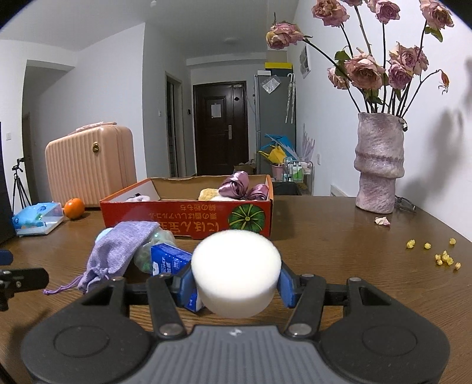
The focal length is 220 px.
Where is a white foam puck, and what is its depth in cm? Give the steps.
Pixel: (235, 273)
Edge pixels: (193, 274), (279, 274)
Apparent size = 279 - 193 = 86 px
True size: about 4.7 cm
Distance from the camera = focal length * true size / apparent size = 220 * 4.7 / 86 = 12.0 cm
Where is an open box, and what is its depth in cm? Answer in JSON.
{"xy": [189, 217], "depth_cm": 35.5}
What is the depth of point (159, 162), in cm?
311.6
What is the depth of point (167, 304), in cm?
7.1
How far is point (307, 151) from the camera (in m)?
2.156
